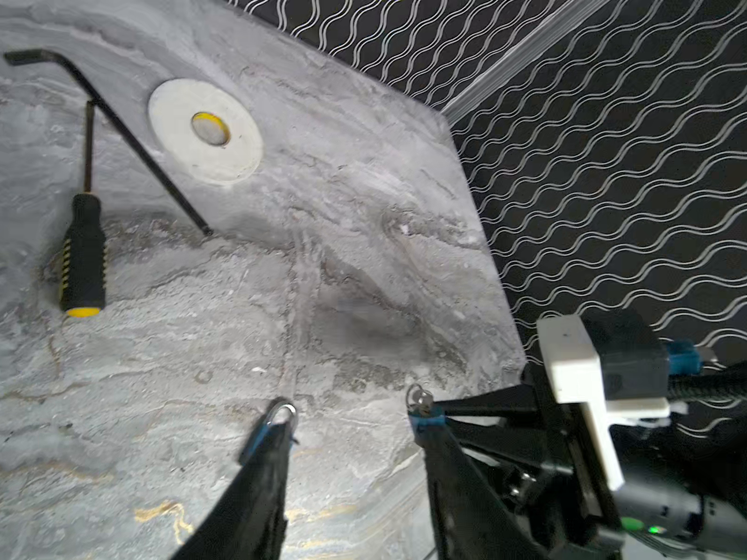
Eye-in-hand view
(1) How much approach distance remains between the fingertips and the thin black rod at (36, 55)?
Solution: about 10.3 in
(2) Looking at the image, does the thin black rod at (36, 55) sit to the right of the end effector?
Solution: no
